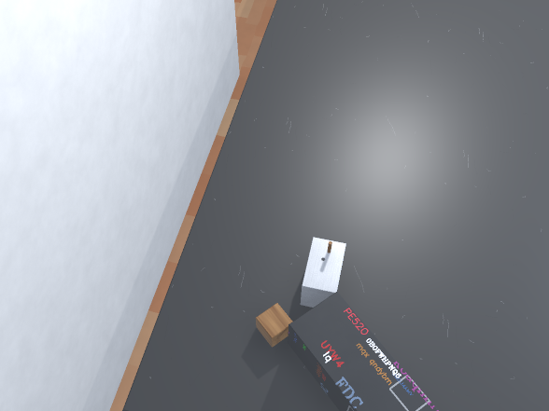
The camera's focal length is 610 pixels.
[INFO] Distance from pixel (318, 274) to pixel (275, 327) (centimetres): 8.7 centimetres
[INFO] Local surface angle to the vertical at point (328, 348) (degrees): 90°
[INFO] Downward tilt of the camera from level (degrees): 58°
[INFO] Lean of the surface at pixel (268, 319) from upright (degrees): 90°
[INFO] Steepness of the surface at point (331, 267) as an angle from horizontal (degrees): 0°
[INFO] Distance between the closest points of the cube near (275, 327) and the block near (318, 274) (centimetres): 3.2 centimetres
